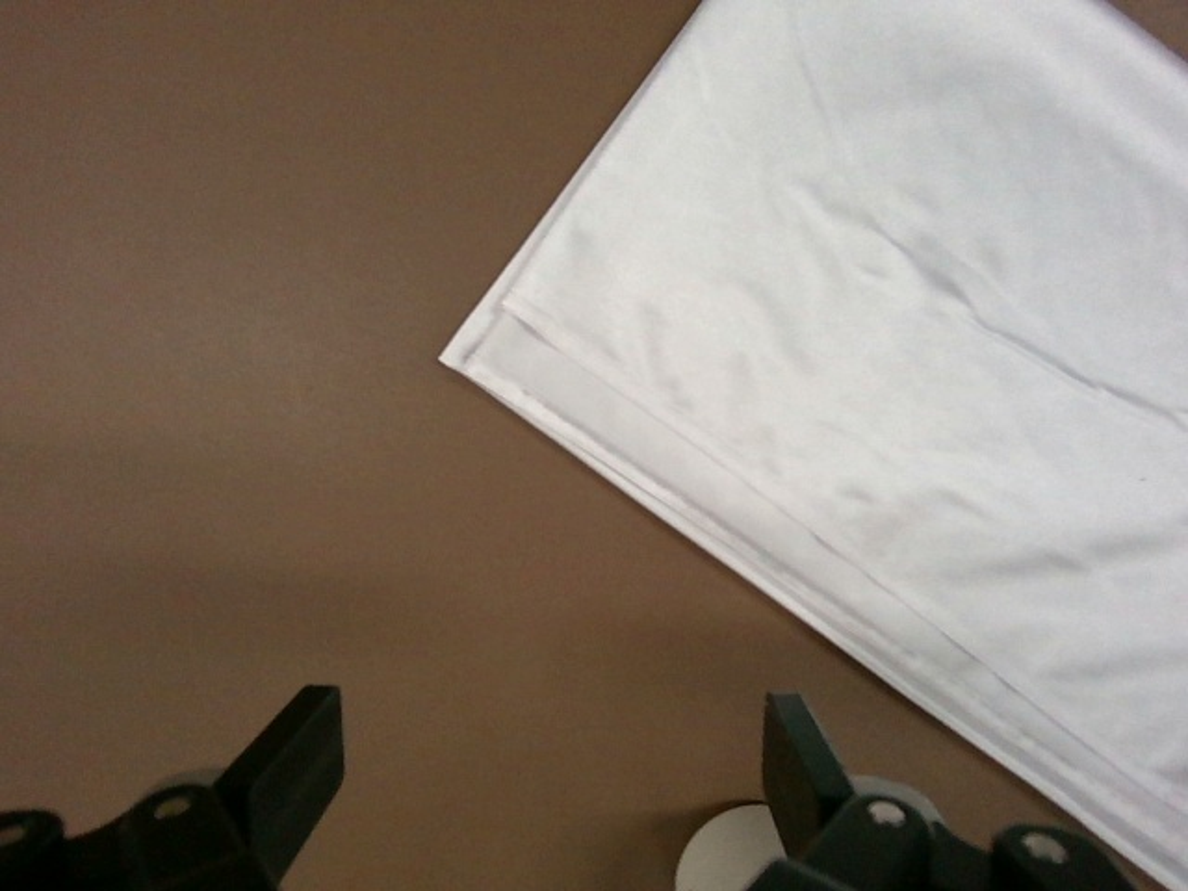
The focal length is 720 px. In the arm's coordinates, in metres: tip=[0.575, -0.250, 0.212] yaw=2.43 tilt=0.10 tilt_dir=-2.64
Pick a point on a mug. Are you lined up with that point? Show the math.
Mug: pixel (721, 858)
Where the gripper would land: (567, 572)
Error right in the image ≈ 0.073 m
Error up in the image ≈ -0.135 m
Image right, in the arm's axes = (cos(yaw), sin(yaw)) = (cos(2.43), sin(2.43)) = (-0.757, 0.653)
Image up, in the arm's axes = (-sin(yaw), cos(yaw)) = (-0.653, -0.757)
Move = error right × image right + error up × image up = 0.073 × (-0.757, 0.653) + (-0.135) × (-0.653, -0.757) = (0.033, 0.150) m
Target = tip + move = (0.575, -0.250) + (0.033, 0.150) = (0.608, -0.100) m
Length of the move = √(0.033² + 0.150²) = 0.154 m
Lined up (within 0.02 m)? 0.154 ≥ 0.02, so no
